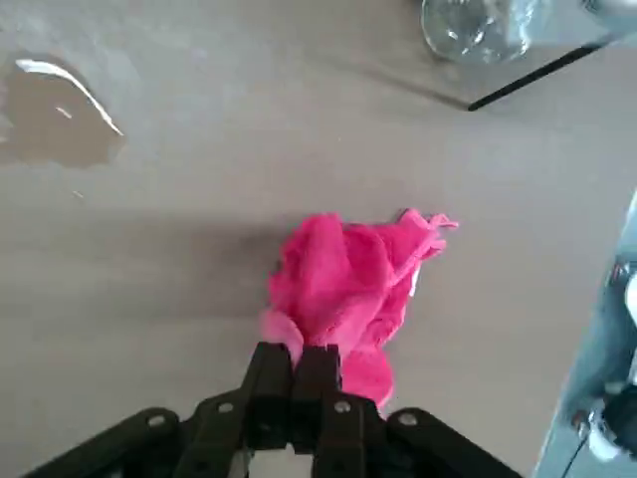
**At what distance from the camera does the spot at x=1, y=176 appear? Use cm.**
21.5

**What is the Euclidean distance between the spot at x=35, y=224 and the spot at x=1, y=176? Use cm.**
3.1

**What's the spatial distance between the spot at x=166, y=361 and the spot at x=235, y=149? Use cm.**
15.4

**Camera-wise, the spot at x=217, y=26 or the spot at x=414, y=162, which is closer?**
spot at x=217, y=26

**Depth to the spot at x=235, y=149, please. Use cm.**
25.0

